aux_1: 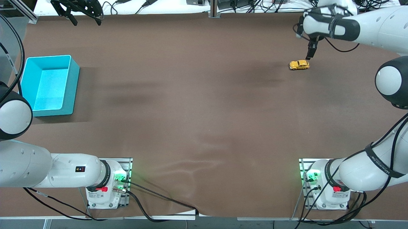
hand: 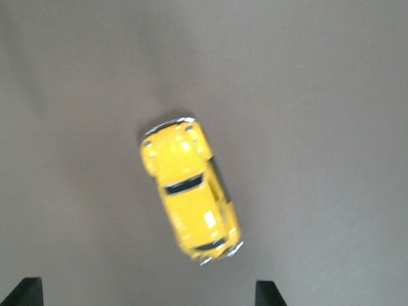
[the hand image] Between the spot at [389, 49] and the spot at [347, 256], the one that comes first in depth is the spot at [389, 49].
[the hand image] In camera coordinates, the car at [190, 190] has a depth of 9.6 in.
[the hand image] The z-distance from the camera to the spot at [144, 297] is 12.0 in.
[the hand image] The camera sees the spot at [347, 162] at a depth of 10.8 in.
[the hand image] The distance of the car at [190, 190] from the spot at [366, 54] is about 5.9 in.
